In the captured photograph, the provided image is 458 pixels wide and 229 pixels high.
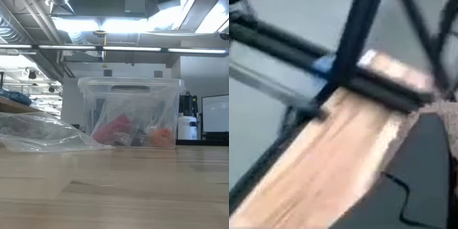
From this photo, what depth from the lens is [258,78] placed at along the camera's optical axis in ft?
6.554

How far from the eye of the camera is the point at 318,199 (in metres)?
0.561

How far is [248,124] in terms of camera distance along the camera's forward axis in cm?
174.0

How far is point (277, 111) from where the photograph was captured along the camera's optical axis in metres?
1.853

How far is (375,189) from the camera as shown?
0.232 feet

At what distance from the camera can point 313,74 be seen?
0.776m

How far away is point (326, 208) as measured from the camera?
55.5 centimetres

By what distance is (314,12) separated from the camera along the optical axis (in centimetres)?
271.0

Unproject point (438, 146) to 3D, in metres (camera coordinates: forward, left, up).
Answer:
(0.085, -0.017, -0.006)

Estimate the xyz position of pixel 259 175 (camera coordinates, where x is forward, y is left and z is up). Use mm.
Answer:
(568, 95, -68)

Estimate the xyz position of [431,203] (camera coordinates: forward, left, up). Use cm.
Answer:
(6.6, -1.2, -1.2)

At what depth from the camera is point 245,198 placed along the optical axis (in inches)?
20.99
